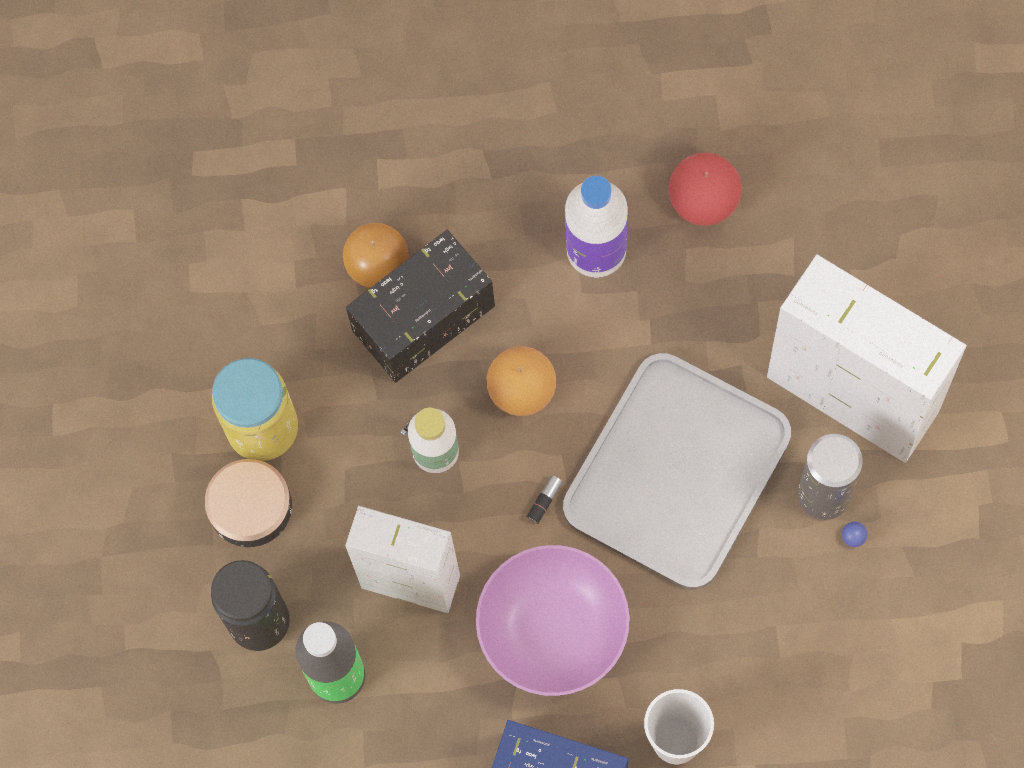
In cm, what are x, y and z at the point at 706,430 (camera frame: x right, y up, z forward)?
(19.7, -4.7, 271.5)

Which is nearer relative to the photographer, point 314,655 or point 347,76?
point 314,655

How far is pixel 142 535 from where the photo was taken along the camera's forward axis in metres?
2.704

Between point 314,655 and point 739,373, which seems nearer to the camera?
point 314,655

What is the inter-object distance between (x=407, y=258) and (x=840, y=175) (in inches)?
18.18

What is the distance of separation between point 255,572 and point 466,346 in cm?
36.3

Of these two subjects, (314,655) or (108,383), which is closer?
(314,655)

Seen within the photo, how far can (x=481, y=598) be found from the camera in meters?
2.632

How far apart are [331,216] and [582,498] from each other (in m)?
0.403

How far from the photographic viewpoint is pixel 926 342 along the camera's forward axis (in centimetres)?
250.8

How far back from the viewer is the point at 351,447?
2725 mm

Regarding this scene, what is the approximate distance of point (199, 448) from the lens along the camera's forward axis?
2730 mm

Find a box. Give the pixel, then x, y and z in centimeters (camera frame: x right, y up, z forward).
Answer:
(421, 305), at (-9.1, 7.9, 268.4)

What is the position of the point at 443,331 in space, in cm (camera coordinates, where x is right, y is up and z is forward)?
(-6.9, 5.3, 271.4)

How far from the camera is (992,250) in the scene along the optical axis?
9.075 ft

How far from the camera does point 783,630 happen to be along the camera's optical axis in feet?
8.707

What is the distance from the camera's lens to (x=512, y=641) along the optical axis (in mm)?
2653

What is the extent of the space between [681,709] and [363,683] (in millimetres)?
317
